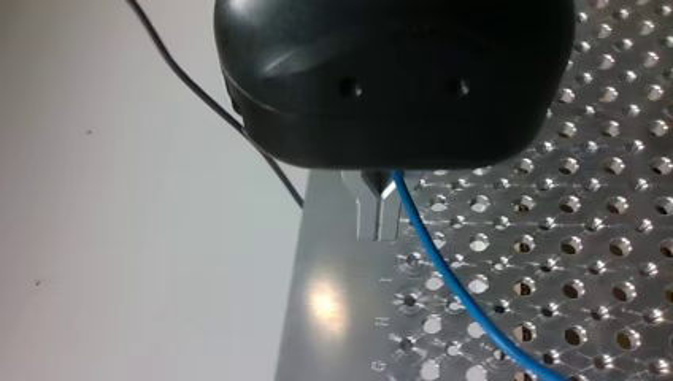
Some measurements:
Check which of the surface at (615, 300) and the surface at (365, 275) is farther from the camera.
the surface at (365, 275)
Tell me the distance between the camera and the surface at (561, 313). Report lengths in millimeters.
about 211mm
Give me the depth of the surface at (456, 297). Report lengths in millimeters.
about 225mm
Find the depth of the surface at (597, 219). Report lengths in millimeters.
about 223mm
